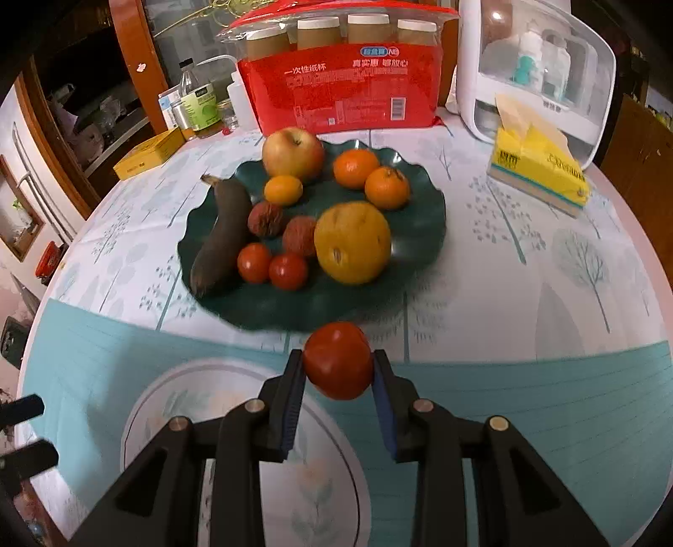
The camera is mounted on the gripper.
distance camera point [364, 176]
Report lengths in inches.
around 8.8in
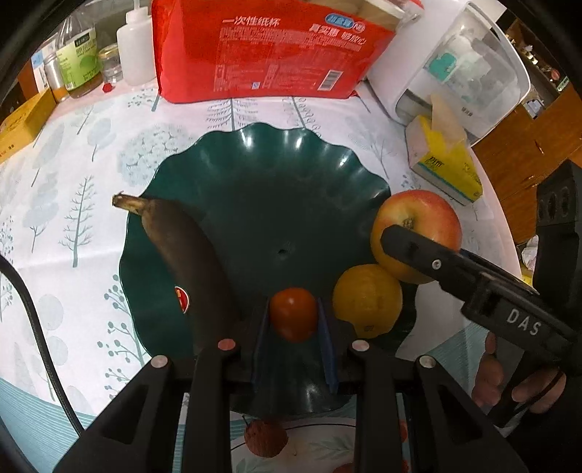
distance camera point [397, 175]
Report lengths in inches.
around 10.0in
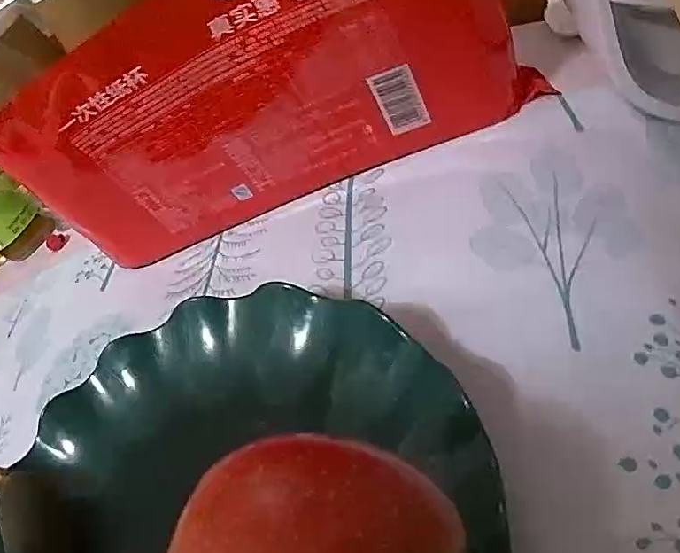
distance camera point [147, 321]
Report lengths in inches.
around 11.8in
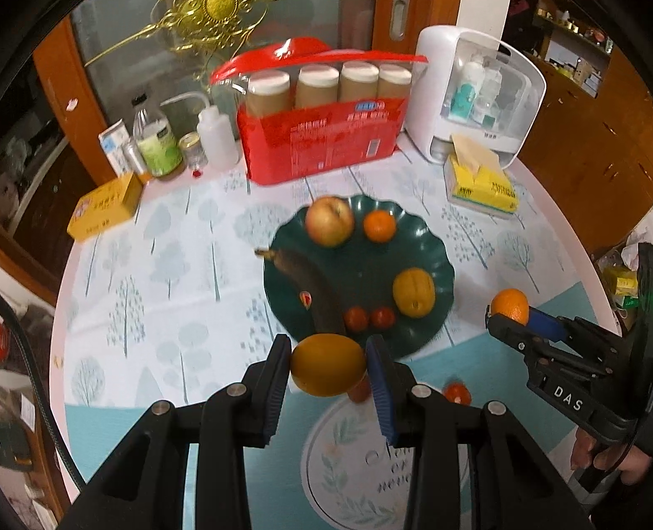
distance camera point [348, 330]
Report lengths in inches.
around 11.1in
